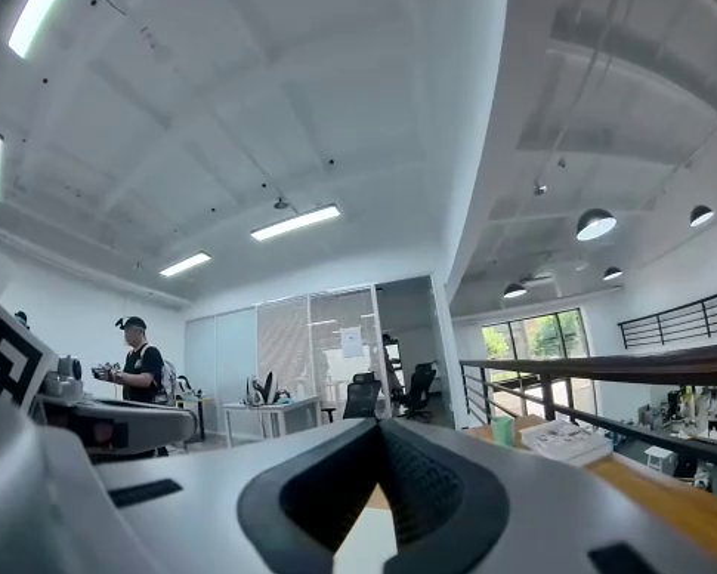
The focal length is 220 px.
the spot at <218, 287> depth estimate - 4.3 metres.
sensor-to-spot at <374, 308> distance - 3.3 metres.
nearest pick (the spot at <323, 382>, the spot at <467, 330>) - The spot at <323, 382>.
